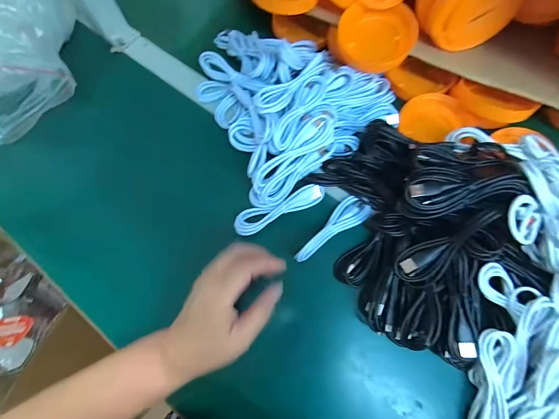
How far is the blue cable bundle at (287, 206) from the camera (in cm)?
35.4
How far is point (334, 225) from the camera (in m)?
0.34
